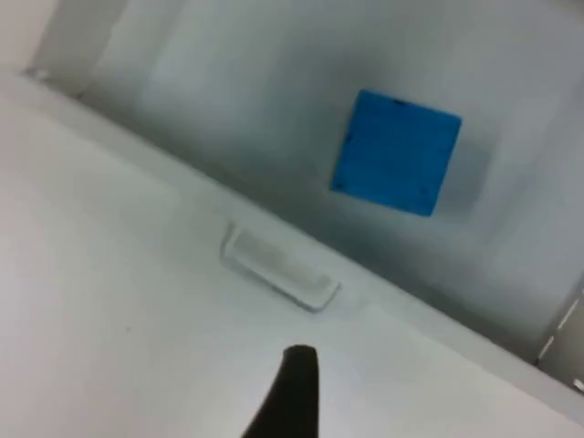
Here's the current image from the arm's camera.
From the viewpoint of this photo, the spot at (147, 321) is 32 centimetres away.
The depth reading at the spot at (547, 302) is 32 centimetres.
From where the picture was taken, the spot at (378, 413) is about 32 centimetres away.
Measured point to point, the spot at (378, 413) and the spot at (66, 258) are 20 centimetres apart.
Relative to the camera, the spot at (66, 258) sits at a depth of 32 centimetres.
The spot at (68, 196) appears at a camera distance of 32 centimetres.
